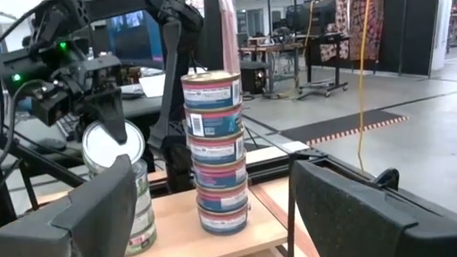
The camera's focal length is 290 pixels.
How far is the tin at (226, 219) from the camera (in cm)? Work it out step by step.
Real size ≈ 7.7 cm
Endpoints: (199, 221), (248, 218)
Size in pixels = √((248 - 199)² + (221 - 218)²) = 49 px
Distance = focal length × real size / size in pixels = 290 × 7.7 / 49 = 45.6 cm
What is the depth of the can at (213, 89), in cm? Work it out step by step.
Real size ≈ 7.7 cm
Endpoints: (183, 92), (239, 87)
Size in pixels = √((239 - 183)² + (92 - 87)²) = 56 px
Distance = focal length × real size / size in pixels = 290 × 7.7 / 56 = 39.9 cm
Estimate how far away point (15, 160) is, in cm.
54.4
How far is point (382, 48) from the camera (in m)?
5.735
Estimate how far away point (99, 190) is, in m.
0.078
